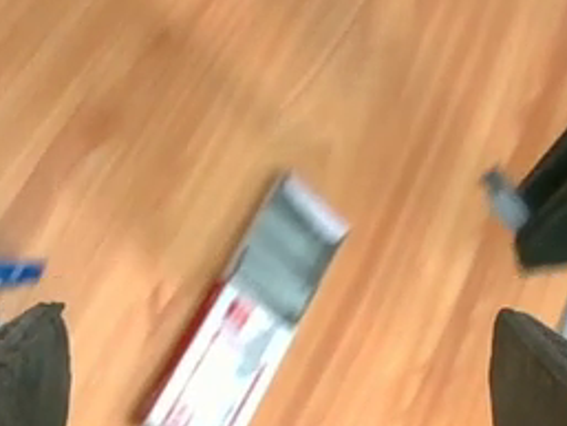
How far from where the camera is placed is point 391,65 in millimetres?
462

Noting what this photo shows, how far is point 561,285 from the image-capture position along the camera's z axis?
0.510 metres

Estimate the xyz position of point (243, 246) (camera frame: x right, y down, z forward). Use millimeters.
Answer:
(-16, 14, 393)

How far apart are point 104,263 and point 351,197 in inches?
4.94

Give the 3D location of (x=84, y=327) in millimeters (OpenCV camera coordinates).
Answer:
(-74, 43, 356)

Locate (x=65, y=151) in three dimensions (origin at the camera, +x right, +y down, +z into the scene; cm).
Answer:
(-8.2, -2.3, 36.1)

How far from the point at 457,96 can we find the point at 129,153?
0.188 metres

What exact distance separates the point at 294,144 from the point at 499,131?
0.133m

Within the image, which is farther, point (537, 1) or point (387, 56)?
point (537, 1)

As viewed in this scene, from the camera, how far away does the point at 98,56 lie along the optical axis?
374 mm

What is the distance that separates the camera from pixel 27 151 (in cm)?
35.2

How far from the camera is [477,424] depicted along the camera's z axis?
46.1 centimetres

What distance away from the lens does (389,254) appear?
17.49 inches

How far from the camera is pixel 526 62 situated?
51.9cm

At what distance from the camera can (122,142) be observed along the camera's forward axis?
37.5 centimetres

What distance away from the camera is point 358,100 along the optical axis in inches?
17.59

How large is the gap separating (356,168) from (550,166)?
0.150m

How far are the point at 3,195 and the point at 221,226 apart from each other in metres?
0.092

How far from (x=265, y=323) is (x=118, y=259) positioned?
65mm
